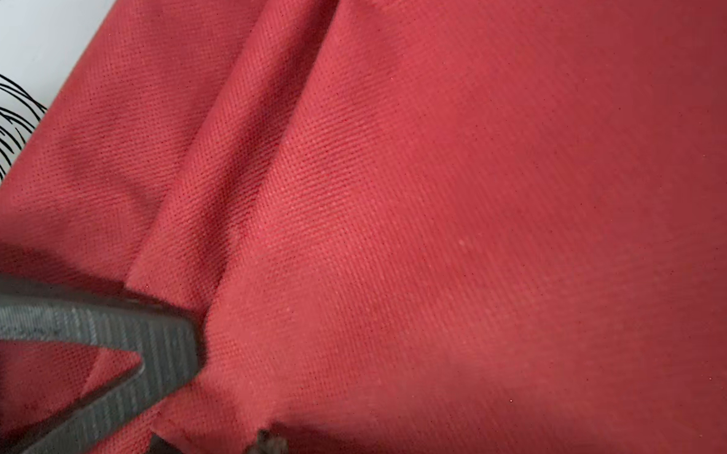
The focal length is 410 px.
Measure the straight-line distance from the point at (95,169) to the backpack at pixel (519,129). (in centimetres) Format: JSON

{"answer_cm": 10.3}

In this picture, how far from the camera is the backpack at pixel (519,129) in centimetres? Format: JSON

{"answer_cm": 8.3}

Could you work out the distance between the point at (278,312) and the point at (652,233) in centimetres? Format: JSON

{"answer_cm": 7.2}

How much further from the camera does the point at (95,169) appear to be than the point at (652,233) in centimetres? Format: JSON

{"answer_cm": 2.5}

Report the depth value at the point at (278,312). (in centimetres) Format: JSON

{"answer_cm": 10.2}

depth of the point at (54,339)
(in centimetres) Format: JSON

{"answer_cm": 8.8}

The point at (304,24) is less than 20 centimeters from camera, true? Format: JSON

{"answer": true}

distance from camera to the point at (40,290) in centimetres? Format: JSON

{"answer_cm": 9.0}

